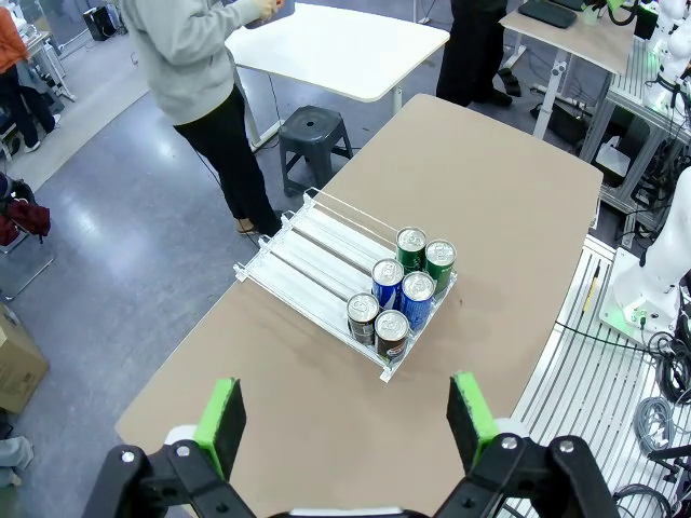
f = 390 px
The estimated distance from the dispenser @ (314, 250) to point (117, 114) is 3.1 metres.
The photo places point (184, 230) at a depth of 2.0 metres.
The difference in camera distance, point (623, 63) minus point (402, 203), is 0.3 metres.
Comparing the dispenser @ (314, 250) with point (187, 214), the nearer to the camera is the dispenser @ (314, 250).
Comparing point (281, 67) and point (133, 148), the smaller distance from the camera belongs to point (281, 67).
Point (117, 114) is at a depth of 2.8 metres.
